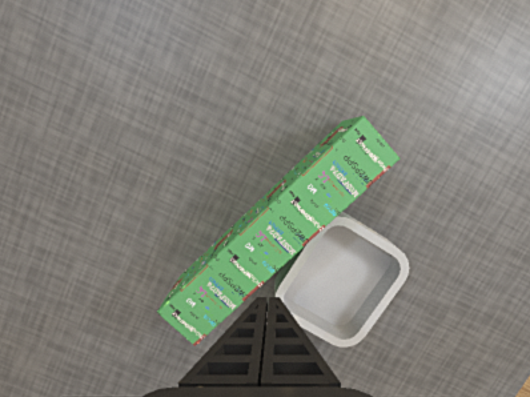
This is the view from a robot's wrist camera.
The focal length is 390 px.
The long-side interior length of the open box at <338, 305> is 7 cm.
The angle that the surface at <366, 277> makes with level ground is 0°.
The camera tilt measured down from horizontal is 82°.
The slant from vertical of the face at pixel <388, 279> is 3°.
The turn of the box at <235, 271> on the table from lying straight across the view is 44°.
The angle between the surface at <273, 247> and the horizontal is 0°.
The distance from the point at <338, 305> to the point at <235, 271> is 11 cm.
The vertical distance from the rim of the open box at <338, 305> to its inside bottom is 2 cm.
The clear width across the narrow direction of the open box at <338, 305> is 6 cm.
